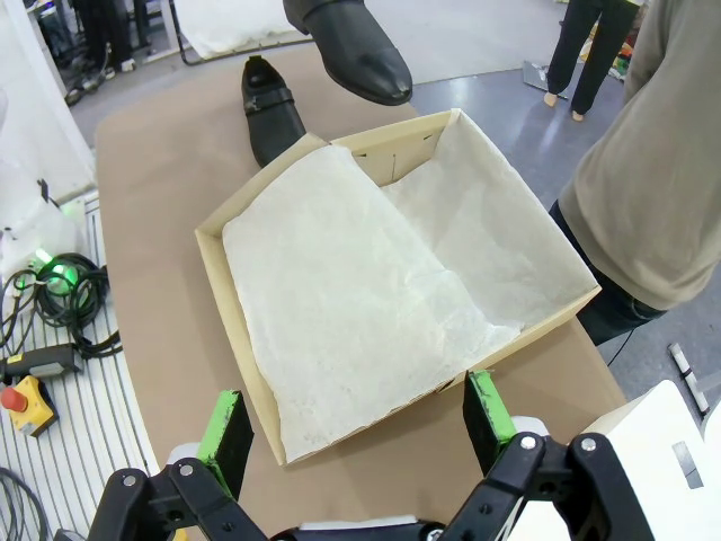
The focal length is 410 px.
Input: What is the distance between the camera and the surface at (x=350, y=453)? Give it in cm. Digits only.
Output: 44.1
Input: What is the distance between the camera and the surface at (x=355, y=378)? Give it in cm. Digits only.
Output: 42.0
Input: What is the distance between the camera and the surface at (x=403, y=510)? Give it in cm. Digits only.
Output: 41.0
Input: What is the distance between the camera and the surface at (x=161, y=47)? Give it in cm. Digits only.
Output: 232.0
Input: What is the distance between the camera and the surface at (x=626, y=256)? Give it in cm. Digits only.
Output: 57.8
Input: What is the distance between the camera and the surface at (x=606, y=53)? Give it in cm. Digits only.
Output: 175.9
